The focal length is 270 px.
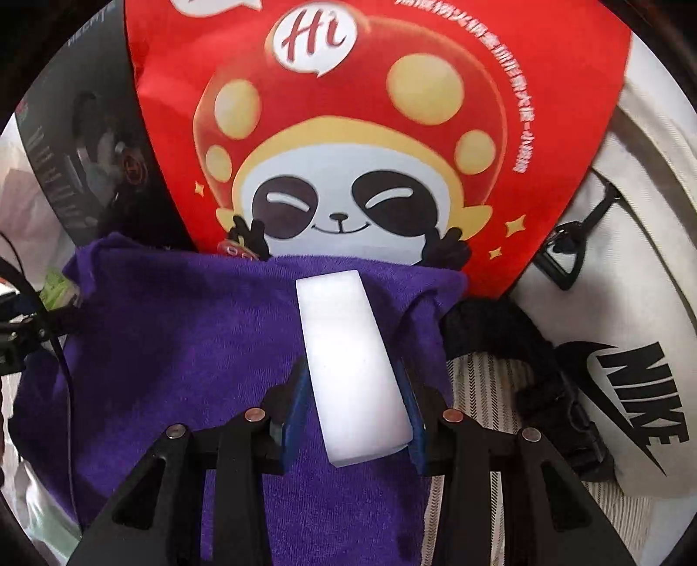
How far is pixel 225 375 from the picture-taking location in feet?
0.474

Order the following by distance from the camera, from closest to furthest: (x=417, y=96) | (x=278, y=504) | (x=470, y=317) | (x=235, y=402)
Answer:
1. (x=417, y=96)
2. (x=278, y=504)
3. (x=235, y=402)
4. (x=470, y=317)

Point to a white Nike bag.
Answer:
[632, 305]

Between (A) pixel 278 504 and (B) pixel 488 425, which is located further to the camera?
(B) pixel 488 425

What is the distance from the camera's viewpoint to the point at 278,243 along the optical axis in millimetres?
146

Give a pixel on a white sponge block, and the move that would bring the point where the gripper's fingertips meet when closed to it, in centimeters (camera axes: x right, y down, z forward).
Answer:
(349, 357), offset (-0.3, -1.5, -3.9)

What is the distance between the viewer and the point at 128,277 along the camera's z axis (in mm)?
160

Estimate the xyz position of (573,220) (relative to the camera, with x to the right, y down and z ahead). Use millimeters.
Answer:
(115, -40, 102)

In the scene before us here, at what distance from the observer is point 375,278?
0.446 feet

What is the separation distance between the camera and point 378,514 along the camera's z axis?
10.1 cm

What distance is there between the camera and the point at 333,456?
7.5 cm

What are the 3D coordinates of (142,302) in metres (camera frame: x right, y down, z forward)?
(-0.168, 0.005, 0.164)

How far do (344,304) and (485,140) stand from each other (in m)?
0.088

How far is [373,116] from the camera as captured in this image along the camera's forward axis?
87 mm

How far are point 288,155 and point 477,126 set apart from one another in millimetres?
81

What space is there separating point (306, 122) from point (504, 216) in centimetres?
10.1

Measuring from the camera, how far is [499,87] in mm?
66

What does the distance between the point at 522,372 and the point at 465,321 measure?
2.49 inches

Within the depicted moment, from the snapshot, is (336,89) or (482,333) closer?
(336,89)
